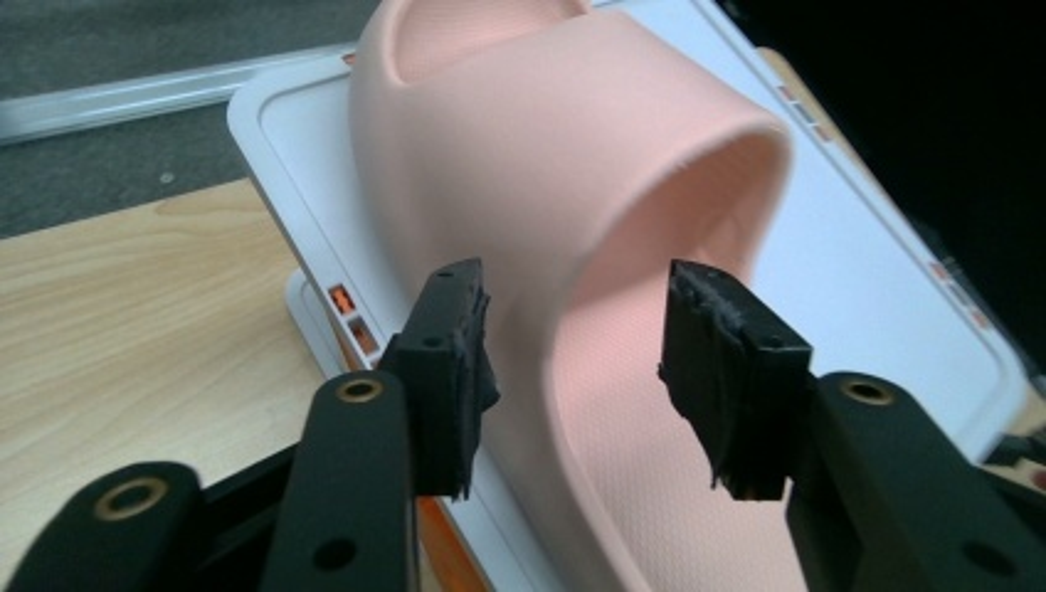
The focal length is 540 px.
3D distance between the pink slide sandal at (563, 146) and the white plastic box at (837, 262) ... 15.9 cm
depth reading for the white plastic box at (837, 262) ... 23.0 cm
